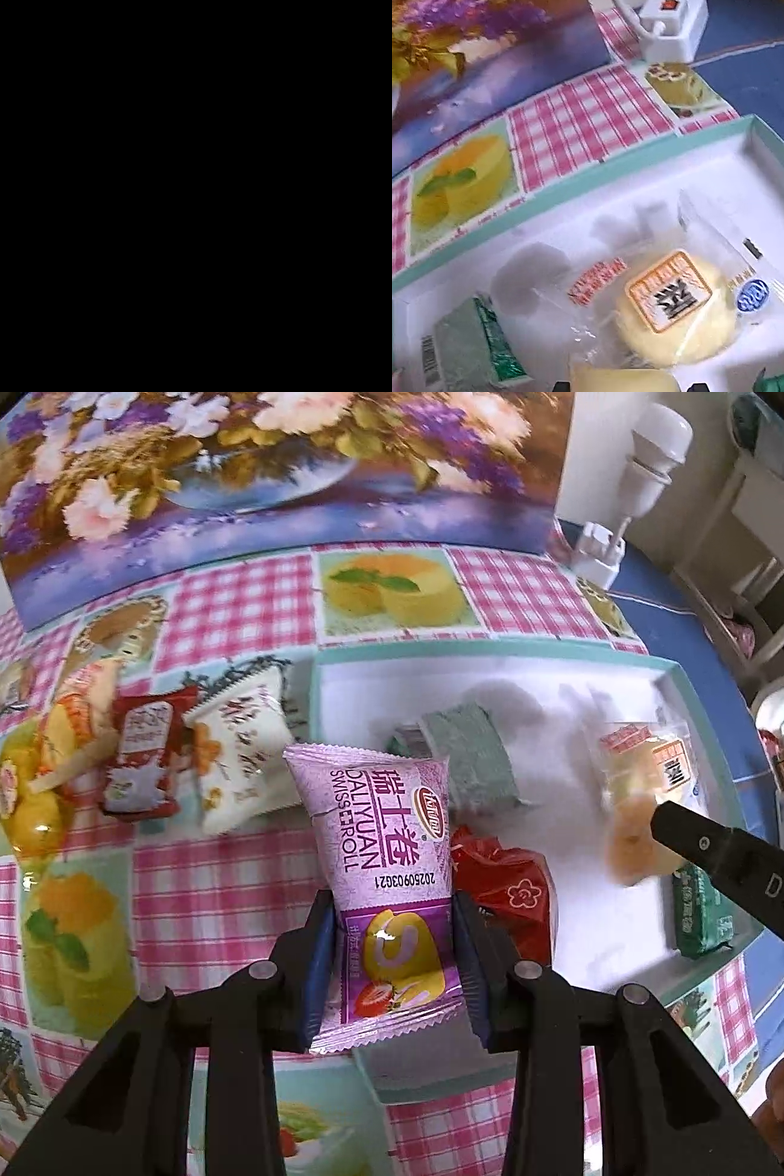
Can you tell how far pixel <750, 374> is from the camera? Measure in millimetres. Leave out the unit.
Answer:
148
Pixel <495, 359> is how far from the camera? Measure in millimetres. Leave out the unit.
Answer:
173
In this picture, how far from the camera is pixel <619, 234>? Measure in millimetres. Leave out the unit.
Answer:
223
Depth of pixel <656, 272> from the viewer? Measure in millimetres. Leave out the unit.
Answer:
149
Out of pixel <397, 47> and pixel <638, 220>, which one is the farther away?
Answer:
pixel <397, 47>
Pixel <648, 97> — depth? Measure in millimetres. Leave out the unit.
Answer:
300
